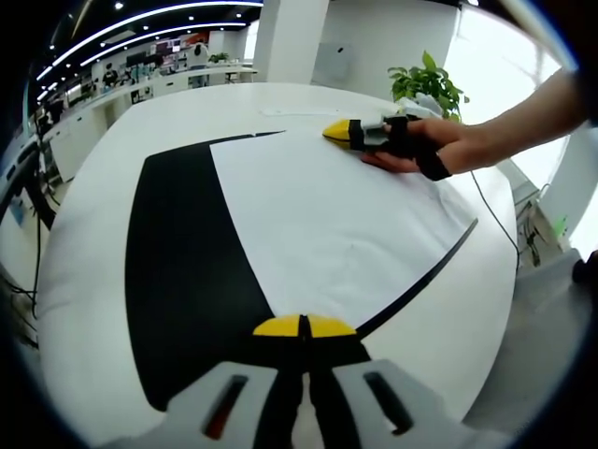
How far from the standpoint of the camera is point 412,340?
0.12 meters

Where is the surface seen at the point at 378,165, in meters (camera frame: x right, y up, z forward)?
(0.115, 0.089, 0.269)

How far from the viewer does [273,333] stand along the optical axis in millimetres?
88

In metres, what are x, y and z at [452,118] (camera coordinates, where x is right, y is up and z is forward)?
(0.711, 0.500, 0.619)

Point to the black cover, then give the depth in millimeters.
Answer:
[188, 282], 126 millimeters

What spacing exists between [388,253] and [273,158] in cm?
18.4

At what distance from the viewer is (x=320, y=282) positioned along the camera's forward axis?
14.3 centimetres

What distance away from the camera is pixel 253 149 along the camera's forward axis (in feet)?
0.87

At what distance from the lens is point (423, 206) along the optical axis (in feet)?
0.74

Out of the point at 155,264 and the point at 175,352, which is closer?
the point at 175,352

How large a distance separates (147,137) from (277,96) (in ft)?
1.47

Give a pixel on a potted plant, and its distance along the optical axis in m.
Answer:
(425, 79), 0.560 m

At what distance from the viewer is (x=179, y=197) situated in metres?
0.18

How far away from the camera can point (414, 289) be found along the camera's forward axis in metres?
0.15

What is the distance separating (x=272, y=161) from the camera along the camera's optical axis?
245 millimetres

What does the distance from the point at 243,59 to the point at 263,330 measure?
6.84m

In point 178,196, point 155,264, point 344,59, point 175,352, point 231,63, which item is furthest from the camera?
point 231,63

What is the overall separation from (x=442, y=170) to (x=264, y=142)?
25.7cm
